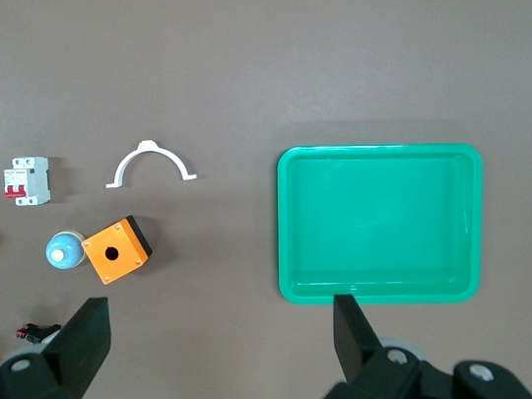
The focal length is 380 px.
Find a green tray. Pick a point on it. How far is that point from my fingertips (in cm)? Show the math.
Where the fingertips would meet: pixel (221, 302), depth ≈ 16.4 cm
Green tray: pixel (378, 222), depth ≈ 64.3 cm
Ahead = object depth - fingertip depth = 64.3 - 16.4 = 47.9 cm
Right of the fingertips ≈ 23.4 cm
Down from the fingertips ≈ 3.8 cm
Distance = sqrt(ahead^2 + right^2 + down^2) = sqrt(47.9^2 + 23.4^2 + 3.8^2) = 53.4 cm
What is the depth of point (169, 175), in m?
0.646
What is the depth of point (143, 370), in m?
0.671
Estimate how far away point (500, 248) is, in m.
0.640
